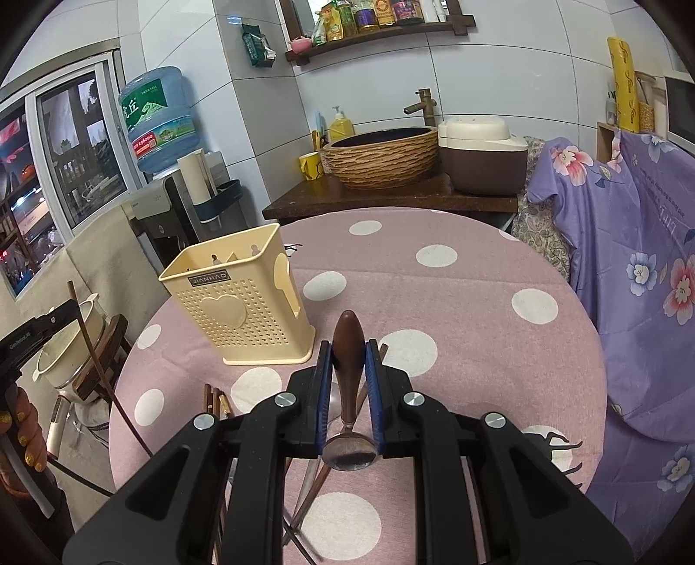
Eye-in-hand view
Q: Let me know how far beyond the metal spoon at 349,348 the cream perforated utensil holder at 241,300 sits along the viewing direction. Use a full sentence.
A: The difference in camera distance, the cream perforated utensil holder at 241,300 minus the metal spoon at 349,348, is 13.8 cm.
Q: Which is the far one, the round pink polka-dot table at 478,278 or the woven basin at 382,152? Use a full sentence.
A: Between the woven basin at 382,152 and the round pink polka-dot table at 478,278, the one that lies farther from the camera is the woven basin.
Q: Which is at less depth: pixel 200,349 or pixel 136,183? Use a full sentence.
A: Out of pixel 200,349 and pixel 136,183, closest to the camera is pixel 200,349.
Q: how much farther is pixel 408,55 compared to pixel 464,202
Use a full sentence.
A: Along the optical axis, pixel 408,55 is offset behind pixel 464,202 by 12.9 cm.
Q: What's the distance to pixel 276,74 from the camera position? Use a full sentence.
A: Pixel 276,74 lies at roughly 81.7 cm from the camera.
